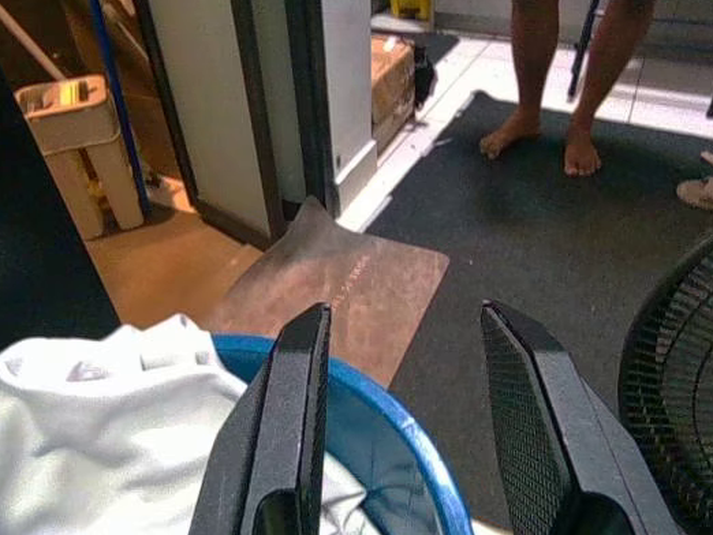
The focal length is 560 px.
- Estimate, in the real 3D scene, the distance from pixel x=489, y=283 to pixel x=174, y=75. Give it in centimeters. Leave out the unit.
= 71.1
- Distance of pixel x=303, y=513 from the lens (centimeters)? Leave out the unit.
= 7.0
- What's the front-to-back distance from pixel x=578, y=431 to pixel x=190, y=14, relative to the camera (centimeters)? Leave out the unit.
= 81.2
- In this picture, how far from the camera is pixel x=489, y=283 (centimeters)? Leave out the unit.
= 107.1
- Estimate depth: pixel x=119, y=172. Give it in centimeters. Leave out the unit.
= 115.1
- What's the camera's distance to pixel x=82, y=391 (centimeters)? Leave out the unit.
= 30.2
